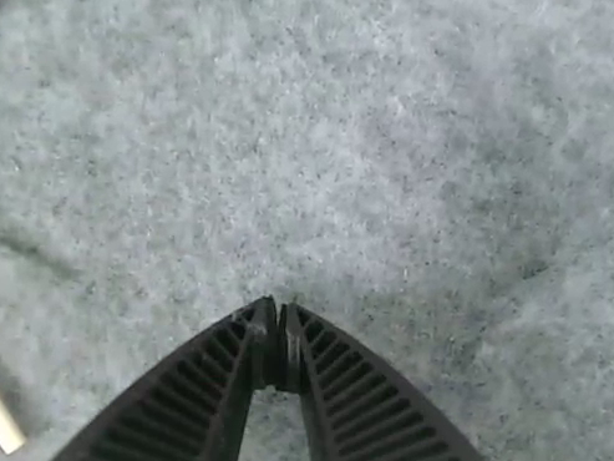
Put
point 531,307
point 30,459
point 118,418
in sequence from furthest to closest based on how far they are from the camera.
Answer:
1. point 531,307
2. point 30,459
3. point 118,418

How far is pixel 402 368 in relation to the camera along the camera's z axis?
5.73 inches

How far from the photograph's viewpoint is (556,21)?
0.555 feet

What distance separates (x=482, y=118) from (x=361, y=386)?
9.4cm

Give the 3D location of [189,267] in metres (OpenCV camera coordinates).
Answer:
(-0.030, 0.009, 0.143)

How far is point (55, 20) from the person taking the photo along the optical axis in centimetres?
14.9

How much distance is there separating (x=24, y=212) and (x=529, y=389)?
13.7 cm

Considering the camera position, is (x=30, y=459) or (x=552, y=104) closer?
(x=30, y=459)

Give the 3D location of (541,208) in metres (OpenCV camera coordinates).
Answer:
(0.066, -0.006, 0.158)

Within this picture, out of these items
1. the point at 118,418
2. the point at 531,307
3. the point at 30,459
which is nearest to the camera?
the point at 118,418

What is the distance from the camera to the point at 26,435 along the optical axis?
0.131 meters

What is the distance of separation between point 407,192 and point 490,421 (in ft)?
0.209

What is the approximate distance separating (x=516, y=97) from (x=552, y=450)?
9.8 cm

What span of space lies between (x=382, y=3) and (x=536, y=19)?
0.156 feet

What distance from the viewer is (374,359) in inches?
4.18

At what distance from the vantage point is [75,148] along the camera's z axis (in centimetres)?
14.5

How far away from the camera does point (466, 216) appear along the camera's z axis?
0.155m

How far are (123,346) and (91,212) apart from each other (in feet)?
0.113

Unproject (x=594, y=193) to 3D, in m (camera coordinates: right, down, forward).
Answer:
(0.083, -0.011, 0.160)

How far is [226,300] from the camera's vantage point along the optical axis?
14.3 centimetres

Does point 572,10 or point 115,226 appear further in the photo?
point 572,10

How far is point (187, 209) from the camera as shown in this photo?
0.146 meters

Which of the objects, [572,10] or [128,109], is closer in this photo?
[128,109]
